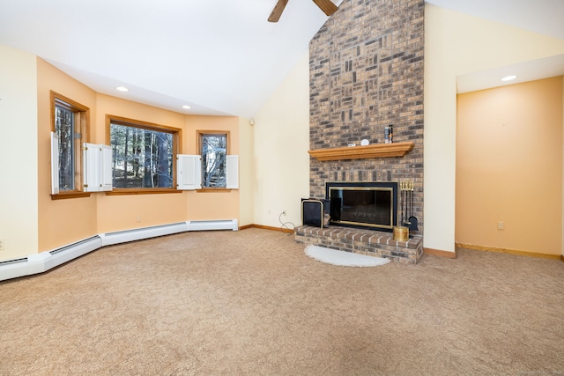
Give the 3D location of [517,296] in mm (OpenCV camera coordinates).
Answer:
(2107, 969, 2162)

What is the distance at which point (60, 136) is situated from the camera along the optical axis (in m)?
3.33

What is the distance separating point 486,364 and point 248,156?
4.72 metres

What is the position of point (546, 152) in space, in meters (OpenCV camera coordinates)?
(3.56, -0.47, 3.25)

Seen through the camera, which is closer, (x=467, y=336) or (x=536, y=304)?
(x=467, y=336)

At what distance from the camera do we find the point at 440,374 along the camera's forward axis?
1281 millimetres

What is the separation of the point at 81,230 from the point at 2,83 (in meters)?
1.98

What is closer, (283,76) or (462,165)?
(462,165)

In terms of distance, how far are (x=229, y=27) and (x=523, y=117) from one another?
170 inches

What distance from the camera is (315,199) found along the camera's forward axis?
4.14m

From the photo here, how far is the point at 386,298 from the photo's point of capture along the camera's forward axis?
2.12 meters

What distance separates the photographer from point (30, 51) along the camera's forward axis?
2695 millimetres

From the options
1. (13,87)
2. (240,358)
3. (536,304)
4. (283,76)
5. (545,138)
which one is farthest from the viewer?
(283,76)

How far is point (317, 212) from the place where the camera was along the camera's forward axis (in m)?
4.06

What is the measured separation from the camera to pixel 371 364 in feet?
4.46

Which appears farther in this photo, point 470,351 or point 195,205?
point 195,205

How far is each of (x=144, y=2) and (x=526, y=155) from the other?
17.3 feet

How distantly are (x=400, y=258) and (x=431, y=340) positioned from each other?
5.30 ft

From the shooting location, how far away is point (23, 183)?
8.75ft

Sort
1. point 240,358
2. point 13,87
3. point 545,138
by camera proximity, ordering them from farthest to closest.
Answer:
point 545,138, point 13,87, point 240,358

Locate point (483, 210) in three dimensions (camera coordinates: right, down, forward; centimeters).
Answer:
(305, 35, 366)

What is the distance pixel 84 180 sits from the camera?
354cm

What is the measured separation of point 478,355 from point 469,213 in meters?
2.97
